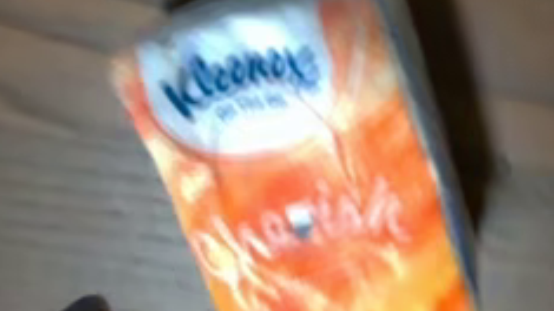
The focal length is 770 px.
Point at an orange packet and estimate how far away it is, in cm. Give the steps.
Location: (274, 85)
Endpoints: (177, 211), (439, 133)
Apparent size = √((439 - 177)² + (211 - 133)²) = 273 px
Physical size ≈ 5.2 cm
Depth = focal length · physical size / apparent size = 770 · 5.2 / 273 = 14.7 cm
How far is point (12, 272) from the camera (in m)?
0.190
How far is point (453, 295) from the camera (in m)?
0.150
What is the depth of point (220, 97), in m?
0.139
